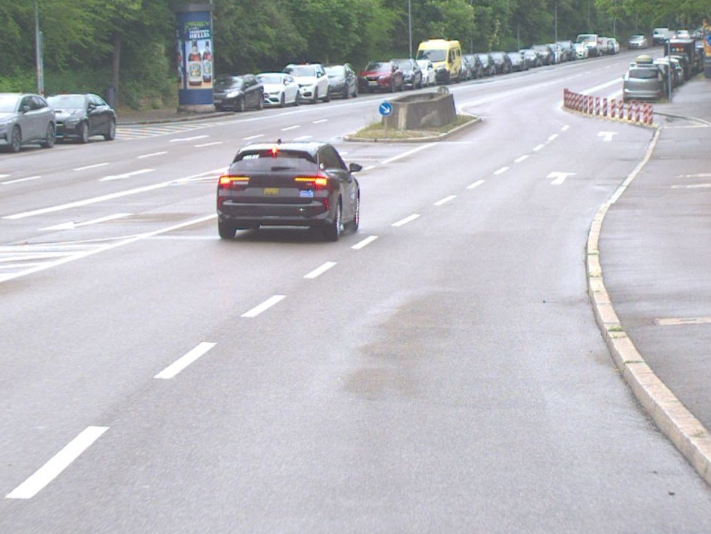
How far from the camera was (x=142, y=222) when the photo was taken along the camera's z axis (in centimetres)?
4187

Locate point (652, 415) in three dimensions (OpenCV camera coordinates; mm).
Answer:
(1890, 937, 16396)

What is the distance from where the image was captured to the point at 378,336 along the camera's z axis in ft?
73.4

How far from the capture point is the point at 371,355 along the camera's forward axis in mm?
20353

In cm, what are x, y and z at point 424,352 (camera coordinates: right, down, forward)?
(57, 69, 2097)

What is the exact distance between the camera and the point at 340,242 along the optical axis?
35987 millimetres

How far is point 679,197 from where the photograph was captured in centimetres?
4994

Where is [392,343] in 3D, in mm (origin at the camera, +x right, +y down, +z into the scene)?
(317, 655, 21960)

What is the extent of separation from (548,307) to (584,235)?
1419 centimetres

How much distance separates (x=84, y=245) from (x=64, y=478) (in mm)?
23446

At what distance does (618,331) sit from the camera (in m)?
23.4

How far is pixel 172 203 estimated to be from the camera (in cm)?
4716

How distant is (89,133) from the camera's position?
73.8m

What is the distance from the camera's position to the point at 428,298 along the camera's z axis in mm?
27300

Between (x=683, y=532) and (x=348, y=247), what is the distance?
25.4 metres

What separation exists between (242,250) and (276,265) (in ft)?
9.46
